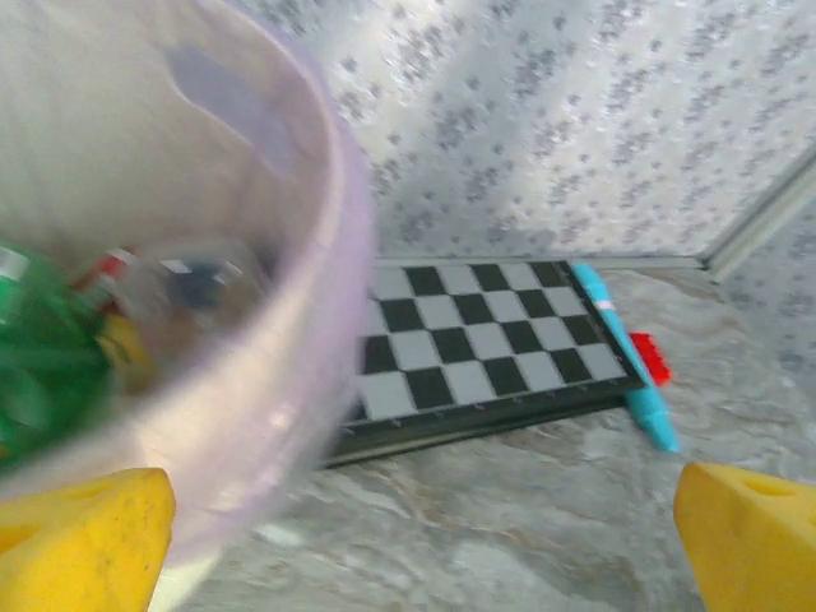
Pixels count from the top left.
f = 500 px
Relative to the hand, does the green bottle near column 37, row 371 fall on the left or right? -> Left
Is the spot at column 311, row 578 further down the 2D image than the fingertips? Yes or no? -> Yes
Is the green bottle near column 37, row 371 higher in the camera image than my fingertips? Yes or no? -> Yes
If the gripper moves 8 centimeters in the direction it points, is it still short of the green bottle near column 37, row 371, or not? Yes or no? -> Yes
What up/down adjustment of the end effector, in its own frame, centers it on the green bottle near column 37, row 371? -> 4.5 centimeters down
